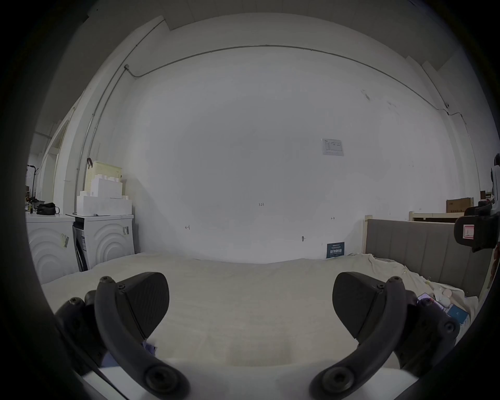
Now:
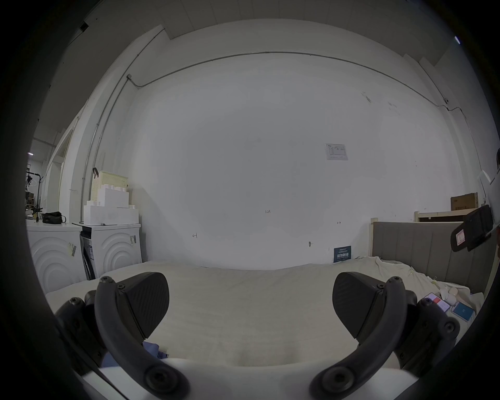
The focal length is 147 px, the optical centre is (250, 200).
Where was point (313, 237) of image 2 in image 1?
[307, 232]
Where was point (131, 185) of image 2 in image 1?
[125, 175]
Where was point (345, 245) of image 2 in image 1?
[339, 241]
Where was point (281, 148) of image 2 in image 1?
[277, 141]
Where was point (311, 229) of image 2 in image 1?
[304, 224]
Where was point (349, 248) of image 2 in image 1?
[342, 244]
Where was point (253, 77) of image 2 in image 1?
[252, 70]
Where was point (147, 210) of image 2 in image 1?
[141, 201]
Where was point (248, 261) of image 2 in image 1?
[241, 254]
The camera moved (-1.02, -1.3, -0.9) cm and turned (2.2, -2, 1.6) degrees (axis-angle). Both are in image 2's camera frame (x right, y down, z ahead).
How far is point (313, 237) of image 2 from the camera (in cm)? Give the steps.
Match in image 1: (307, 232)
Lens distortion: too large to triangulate
Depth: about 111.2 cm
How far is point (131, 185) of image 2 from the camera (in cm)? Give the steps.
Match in image 1: (125, 175)
Lens distortion: too large to triangulate
Depth: about 138.1 cm
